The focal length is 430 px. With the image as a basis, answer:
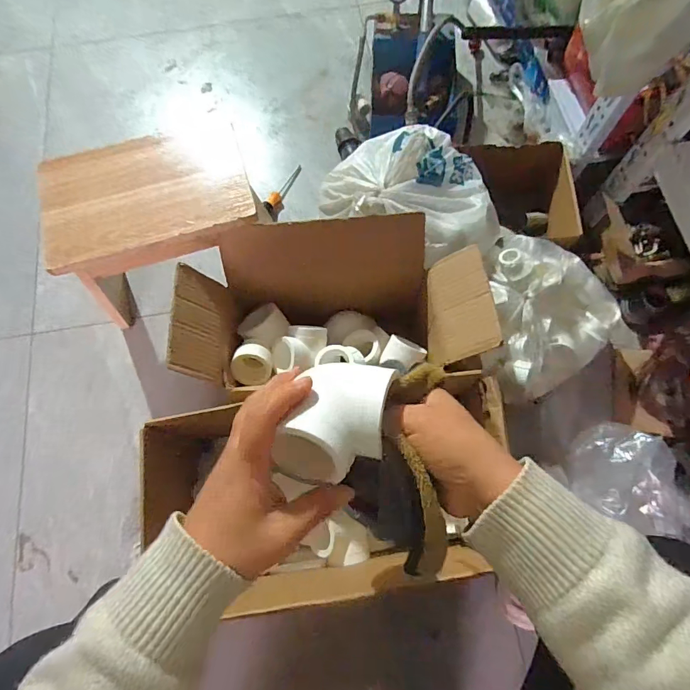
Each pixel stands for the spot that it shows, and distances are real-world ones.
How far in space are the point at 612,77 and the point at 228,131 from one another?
81.0cm

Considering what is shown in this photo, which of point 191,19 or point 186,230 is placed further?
point 191,19

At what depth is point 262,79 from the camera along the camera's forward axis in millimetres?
1069

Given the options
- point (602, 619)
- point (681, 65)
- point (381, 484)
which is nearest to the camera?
point (602, 619)

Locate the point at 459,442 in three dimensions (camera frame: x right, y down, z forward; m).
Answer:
(0.077, 0.066, 0.288)

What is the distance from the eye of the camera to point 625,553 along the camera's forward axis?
24.3cm

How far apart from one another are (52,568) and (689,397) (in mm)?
1145

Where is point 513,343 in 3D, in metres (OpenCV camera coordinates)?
(0.274, -0.003, 0.691)

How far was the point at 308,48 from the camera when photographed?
1090 mm

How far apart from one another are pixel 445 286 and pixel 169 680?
1.803 ft

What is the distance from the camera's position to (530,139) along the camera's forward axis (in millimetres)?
922

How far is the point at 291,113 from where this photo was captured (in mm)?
1027

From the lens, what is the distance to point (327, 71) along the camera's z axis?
3.436ft

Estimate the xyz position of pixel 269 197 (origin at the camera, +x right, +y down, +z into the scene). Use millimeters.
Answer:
(-162, -319, 921)

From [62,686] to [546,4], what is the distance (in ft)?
3.881

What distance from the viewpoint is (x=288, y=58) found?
108.7cm

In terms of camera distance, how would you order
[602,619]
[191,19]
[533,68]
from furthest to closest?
[191,19]
[533,68]
[602,619]

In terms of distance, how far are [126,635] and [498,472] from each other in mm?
237

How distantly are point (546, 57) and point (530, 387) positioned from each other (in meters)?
0.688

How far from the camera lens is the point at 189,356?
582 millimetres

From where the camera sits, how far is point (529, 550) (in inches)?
10.03

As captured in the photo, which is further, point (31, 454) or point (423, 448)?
point (31, 454)
